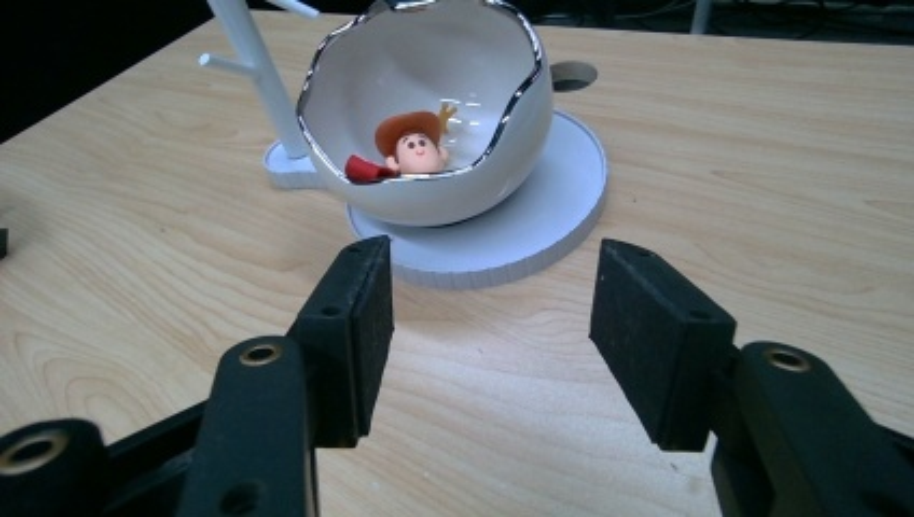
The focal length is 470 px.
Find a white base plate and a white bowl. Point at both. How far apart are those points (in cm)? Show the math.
White base plate: at (483, 253), depth ≈ 25.7 cm
White bowl: at (430, 52), depth ≈ 29.1 cm
Difference in the image plane ≈ 12.9 cm
Depth difference = 29.1 − 25.7 = 3.4 cm
Total distance = √(difference in the image plane² + depth difference²) = √(12.9² + 3.4²) = 13.3 cm
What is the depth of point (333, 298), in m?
0.08
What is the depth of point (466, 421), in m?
0.21
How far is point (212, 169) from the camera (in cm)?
39.4
